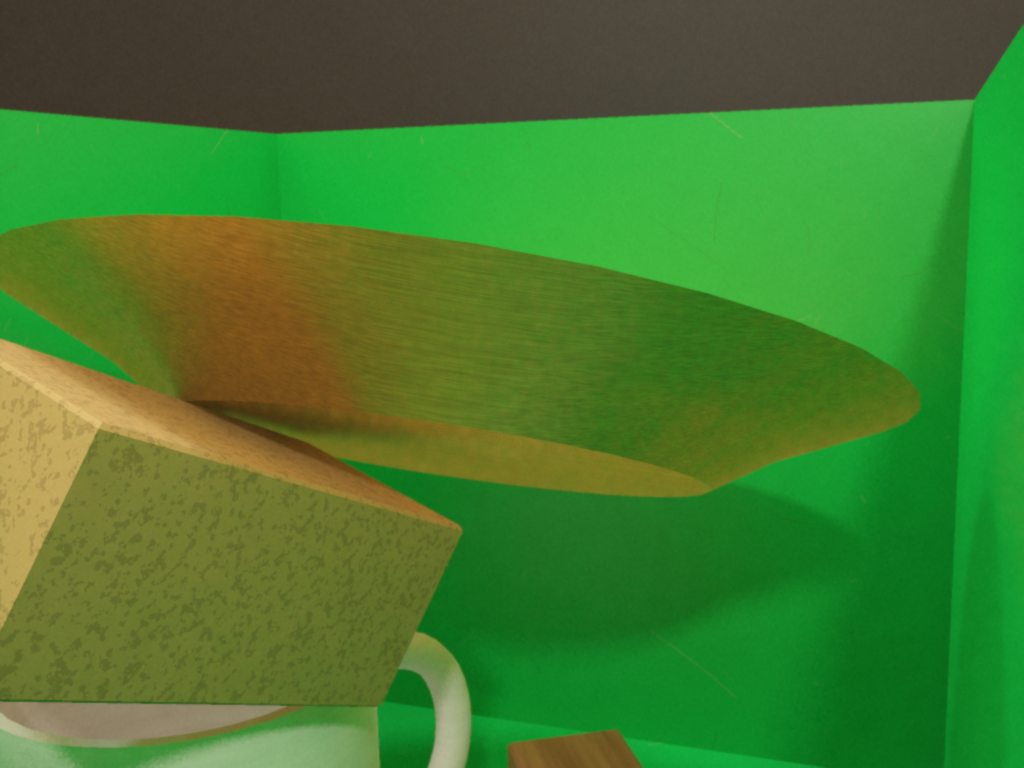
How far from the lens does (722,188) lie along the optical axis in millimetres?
349

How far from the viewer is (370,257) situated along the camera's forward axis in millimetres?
164

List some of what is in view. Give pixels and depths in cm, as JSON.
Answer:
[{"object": "plate", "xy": [452, 351], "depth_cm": 18.2}]

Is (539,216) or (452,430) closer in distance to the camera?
(452,430)

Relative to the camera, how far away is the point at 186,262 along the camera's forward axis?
0.18 m

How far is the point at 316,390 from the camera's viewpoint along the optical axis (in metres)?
0.20

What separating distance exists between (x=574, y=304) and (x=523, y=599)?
246 millimetres

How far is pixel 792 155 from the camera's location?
1.115 feet

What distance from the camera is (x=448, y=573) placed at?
1.332ft

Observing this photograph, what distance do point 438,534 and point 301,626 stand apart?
0.04 meters

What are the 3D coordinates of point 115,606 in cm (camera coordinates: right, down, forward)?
(-5.9, 3.3, 16.3)

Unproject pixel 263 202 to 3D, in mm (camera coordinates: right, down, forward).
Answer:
(-90, -65, 394)

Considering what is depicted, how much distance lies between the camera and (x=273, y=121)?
716 millimetres

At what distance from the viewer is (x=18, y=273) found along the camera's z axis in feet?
0.69

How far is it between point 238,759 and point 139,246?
104 mm

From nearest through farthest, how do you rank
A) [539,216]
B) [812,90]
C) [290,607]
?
[290,607] < [539,216] < [812,90]

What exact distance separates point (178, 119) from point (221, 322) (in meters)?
0.59

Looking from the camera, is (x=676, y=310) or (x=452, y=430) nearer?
(x=676, y=310)
